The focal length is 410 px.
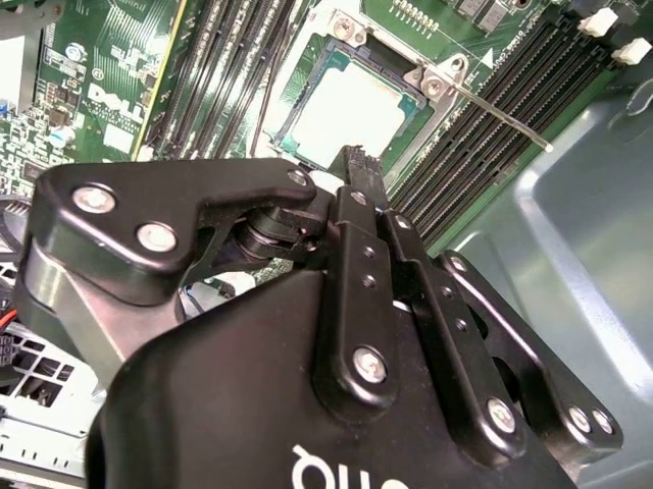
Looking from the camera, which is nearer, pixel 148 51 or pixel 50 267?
pixel 50 267

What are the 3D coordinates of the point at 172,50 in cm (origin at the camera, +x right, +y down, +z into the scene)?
(-5.8, -7.4, 15.4)

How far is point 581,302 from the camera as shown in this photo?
0.503ft

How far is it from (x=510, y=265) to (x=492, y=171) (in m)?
0.050

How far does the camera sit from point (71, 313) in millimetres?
72

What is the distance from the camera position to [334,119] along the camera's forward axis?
191mm

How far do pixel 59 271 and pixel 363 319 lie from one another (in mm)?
55

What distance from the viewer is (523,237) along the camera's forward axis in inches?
7.62

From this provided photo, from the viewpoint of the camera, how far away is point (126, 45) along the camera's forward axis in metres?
0.181

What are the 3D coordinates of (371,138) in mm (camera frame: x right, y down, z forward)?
(23, -51, 195)

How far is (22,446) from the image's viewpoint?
25.0cm

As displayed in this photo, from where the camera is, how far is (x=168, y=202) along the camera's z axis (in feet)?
0.269

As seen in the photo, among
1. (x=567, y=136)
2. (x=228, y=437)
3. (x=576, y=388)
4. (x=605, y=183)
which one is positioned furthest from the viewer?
(x=567, y=136)

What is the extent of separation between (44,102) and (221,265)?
16.2 cm

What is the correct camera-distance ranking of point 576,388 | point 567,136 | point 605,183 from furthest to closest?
point 567,136 → point 605,183 → point 576,388

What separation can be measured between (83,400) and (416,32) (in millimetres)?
275

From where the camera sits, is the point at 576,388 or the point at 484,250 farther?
the point at 484,250

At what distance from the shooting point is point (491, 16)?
162mm

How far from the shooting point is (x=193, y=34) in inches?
6.68

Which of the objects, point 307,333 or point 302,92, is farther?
point 302,92

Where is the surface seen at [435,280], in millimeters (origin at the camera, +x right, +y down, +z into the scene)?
(29, 10, 104)

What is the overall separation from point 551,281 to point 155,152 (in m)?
0.191

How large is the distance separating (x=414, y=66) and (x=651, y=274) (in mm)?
123
